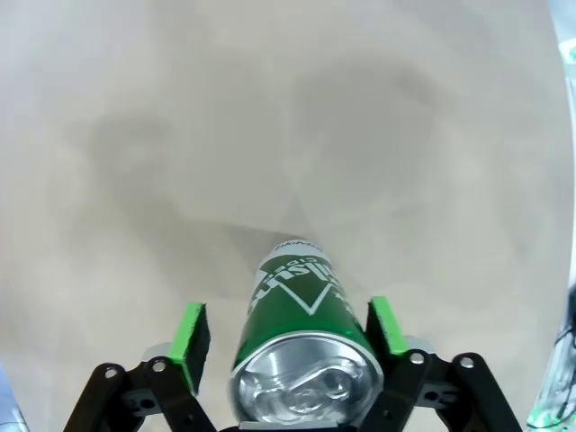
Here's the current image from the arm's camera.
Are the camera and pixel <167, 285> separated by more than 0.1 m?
yes

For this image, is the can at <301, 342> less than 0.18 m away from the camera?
yes

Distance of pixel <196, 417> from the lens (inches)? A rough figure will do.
Roughly 3 in from the viewpoint.

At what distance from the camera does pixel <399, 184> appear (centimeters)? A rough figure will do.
The camera is 22 cm from pixel <399, 184>.

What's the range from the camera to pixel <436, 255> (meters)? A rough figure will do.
Pixel <436, 255> sits about 0.23 m away.

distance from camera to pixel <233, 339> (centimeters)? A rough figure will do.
23 cm.

